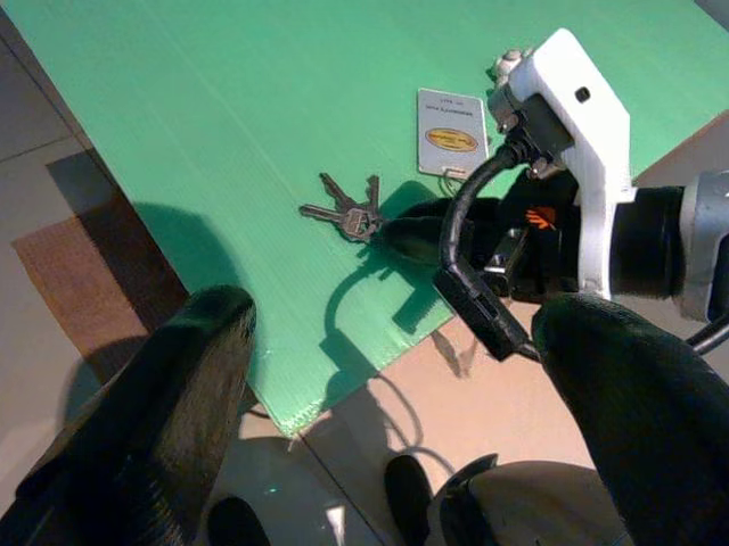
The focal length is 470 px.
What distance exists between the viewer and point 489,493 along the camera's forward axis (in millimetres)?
348

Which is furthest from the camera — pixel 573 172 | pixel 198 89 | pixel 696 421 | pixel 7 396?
pixel 7 396

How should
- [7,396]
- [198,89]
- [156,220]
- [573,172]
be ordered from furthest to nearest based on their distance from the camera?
[7,396], [198,89], [156,220], [573,172]

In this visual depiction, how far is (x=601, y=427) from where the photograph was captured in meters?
0.079

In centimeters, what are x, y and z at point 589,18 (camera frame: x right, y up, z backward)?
(21.2, 24.9, -44.0)

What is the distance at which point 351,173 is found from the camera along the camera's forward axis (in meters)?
0.287

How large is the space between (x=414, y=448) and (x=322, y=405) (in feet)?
1.833

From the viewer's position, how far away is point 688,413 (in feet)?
0.203

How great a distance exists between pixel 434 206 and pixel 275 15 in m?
0.202

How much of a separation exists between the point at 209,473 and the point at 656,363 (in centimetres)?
7.5

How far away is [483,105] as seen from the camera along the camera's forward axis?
1.130 feet

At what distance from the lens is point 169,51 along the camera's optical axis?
0.964ft

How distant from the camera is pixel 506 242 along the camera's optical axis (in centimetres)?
18.1

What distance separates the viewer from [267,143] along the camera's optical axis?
0.281 metres

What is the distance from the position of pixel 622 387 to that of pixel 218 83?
0.294 meters

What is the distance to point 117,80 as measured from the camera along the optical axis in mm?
275

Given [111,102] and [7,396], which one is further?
[7,396]

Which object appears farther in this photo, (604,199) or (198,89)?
(198,89)

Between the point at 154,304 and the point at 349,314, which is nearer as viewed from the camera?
the point at 349,314

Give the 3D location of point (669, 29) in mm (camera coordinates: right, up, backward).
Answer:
(308, 254, -469)

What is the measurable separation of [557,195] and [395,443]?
63.0 cm

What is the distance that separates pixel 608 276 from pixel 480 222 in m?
0.055

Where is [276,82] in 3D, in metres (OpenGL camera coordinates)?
(-0.062, 0.129, -0.305)
